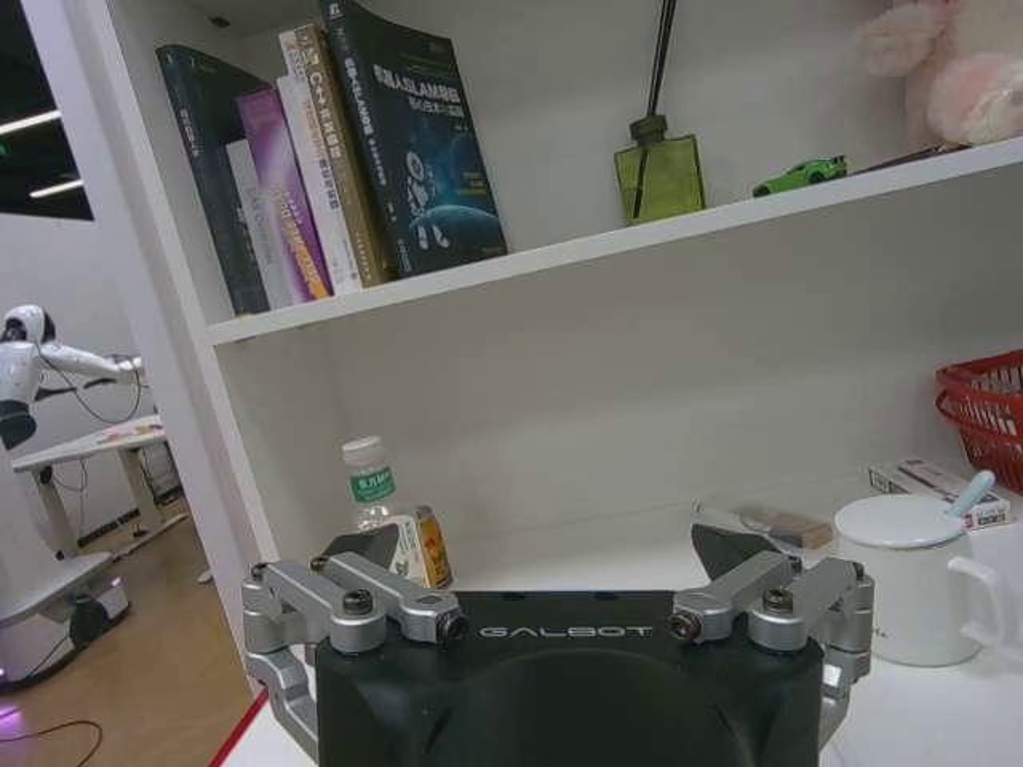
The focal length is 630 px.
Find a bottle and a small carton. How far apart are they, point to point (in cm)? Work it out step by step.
Bottle: pixel (659, 171), depth ~ 67.8 cm
Small carton: pixel (915, 475), depth ~ 67.1 cm
Offset across the image ~ 42.8 cm
Depth offset = 67.8 - 67.1 = 0.7 cm
Total distance = sqrt(offset across the image**2 + depth offset**2) = sqrt(42.8**2 + 0.7**2) = 42.8 cm
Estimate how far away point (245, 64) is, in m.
0.709
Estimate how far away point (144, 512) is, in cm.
379.0
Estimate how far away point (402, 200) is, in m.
0.570
